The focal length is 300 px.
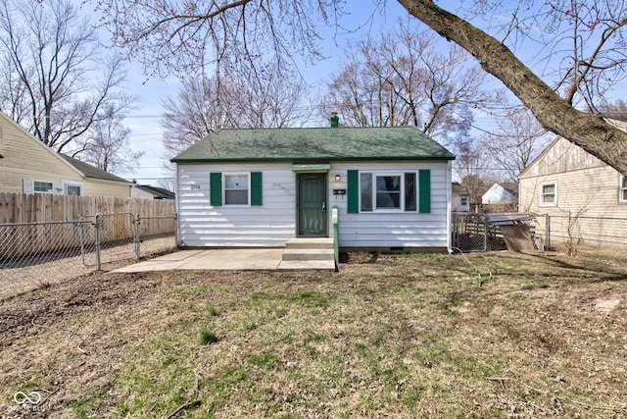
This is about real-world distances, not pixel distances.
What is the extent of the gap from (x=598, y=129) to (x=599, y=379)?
2308mm

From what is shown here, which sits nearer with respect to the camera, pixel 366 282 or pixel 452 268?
pixel 366 282

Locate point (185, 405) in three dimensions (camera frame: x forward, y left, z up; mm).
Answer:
(2162, 937, -1435)

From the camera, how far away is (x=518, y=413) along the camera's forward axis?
6.75 ft

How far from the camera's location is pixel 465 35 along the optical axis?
3.84 metres

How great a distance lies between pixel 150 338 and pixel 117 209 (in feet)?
34.9

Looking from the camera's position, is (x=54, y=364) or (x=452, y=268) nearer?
(x=54, y=364)

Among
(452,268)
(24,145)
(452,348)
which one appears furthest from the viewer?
(24,145)

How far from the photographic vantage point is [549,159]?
13.4 m

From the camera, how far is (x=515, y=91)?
3.55 meters

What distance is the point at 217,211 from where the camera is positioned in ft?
28.2

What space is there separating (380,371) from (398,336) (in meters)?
0.74

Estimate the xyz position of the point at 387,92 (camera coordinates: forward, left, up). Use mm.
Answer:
(23000, -5764, 9084)

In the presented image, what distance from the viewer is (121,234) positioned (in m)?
11.5

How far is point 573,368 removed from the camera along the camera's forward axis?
2.61 m

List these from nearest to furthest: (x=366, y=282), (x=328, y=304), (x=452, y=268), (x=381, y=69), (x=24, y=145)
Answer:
(x=328, y=304) < (x=366, y=282) < (x=452, y=268) < (x=24, y=145) < (x=381, y=69)

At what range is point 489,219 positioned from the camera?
9656 millimetres

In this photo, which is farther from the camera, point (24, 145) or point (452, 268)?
point (24, 145)

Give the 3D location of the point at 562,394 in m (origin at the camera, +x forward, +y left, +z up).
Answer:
(2.24, -1.90, -1.41)

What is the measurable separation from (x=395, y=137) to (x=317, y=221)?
364 cm

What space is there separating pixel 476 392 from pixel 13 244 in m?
11.0

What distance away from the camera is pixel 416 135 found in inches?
366

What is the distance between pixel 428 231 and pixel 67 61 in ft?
95.8
